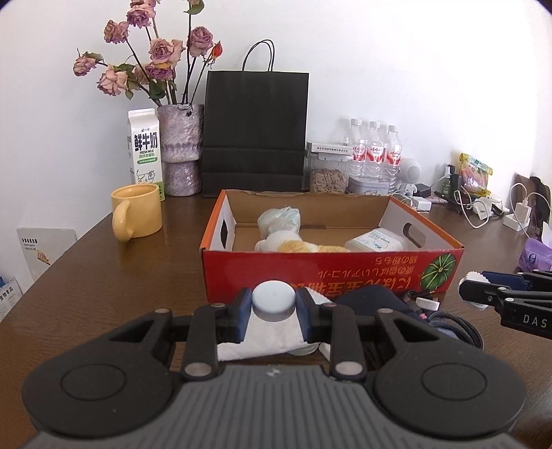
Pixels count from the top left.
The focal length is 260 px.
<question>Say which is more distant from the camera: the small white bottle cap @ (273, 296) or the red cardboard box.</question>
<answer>the red cardboard box</answer>
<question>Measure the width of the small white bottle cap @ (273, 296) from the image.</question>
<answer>2.1 cm</answer>
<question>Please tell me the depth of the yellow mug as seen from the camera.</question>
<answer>39.2 cm</answer>
